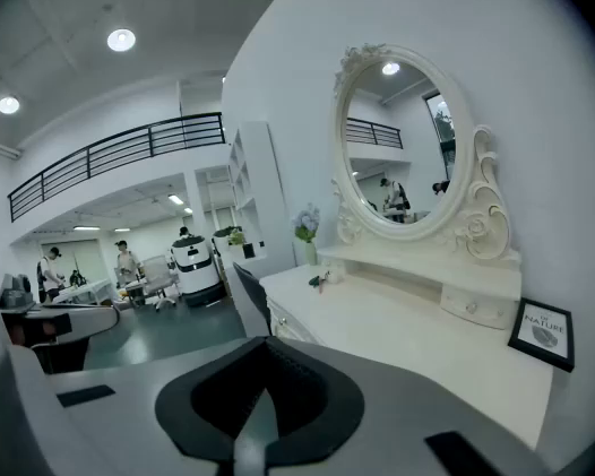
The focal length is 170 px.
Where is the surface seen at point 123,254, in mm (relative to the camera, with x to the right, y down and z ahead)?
(-4070, 317, 2803)

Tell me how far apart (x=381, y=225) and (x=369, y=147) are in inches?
12.00

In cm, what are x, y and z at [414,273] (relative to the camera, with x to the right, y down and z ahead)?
(31.5, 8.7, 41.8)

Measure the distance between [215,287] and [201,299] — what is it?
0.273m

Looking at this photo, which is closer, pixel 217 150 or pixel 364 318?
pixel 364 318

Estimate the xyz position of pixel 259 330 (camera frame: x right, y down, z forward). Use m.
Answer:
(-0.315, 0.813, 1.339)

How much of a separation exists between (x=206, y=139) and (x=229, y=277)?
329.4 centimetres

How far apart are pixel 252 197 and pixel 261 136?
21.01 inches

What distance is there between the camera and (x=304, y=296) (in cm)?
58.4

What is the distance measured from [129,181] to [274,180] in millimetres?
3091

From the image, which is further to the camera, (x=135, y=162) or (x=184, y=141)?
(x=184, y=141)

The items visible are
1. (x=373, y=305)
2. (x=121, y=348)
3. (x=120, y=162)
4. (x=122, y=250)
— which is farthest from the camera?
(x=122, y=250)

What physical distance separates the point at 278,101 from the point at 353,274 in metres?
1.249

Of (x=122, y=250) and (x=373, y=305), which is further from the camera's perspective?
(x=122, y=250)

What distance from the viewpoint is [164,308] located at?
7.325ft

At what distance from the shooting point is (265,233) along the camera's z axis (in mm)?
1358

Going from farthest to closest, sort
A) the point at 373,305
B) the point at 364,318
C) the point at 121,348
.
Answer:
the point at 121,348
the point at 373,305
the point at 364,318

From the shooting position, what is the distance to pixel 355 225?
75.1cm

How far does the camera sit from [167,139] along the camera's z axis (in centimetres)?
263.0

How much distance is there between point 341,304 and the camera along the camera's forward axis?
19.29 inches

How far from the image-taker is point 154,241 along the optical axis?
337.5cm

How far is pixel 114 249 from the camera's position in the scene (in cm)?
282.4

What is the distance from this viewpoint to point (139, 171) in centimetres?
232.4
